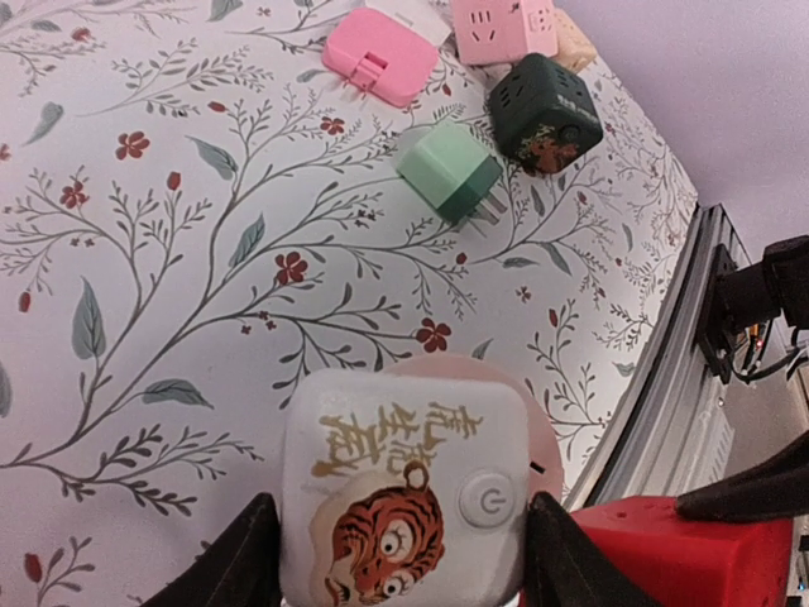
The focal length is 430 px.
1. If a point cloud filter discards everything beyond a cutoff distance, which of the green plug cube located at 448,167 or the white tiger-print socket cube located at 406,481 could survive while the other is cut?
the white tiger-print socket cube
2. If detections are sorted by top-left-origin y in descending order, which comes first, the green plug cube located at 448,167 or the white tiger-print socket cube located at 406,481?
the white tiger-print socket cube
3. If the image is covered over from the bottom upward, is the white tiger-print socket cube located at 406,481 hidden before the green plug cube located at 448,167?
yes
